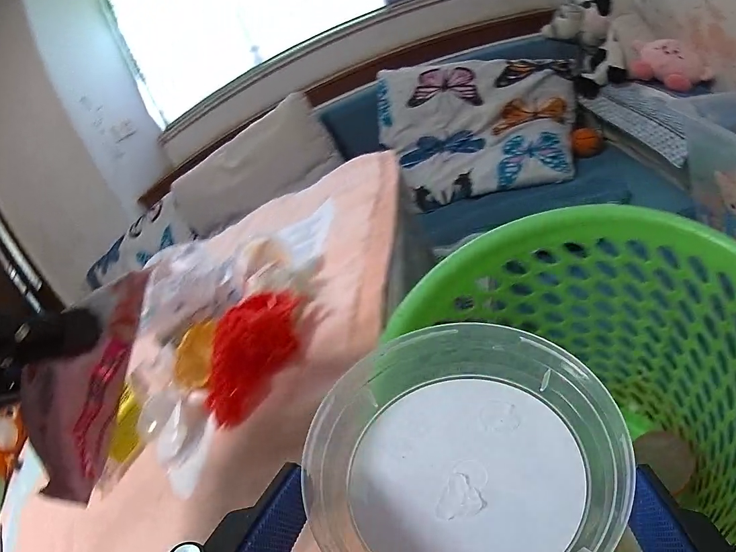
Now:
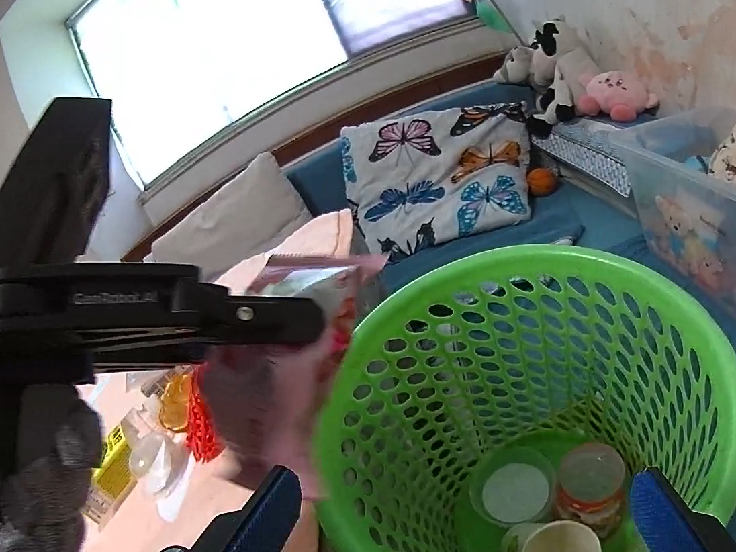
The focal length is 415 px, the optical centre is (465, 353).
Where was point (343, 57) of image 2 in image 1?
[381, 3]
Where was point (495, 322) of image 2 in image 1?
[570, 287]
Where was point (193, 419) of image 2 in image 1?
[216, 375]
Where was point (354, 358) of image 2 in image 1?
[415, 316]
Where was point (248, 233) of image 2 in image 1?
[275, 173]
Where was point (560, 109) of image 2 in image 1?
[611, 71]
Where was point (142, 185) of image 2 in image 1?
[163, 124]
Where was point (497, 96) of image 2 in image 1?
[544, 51]
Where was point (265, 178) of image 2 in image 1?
[295, 119]
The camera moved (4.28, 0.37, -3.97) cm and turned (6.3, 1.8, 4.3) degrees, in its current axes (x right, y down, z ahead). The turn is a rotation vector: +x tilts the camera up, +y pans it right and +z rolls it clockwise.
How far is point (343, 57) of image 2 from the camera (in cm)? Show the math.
In image 1: (381, 3)
Lens distortion: too large to triangulate
Depth ≈ 160.8 cm
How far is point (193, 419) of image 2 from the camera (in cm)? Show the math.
In image 1: (216, 375)
Lens distortion: too large to triangulate
Depth ≈ 28.5 cm
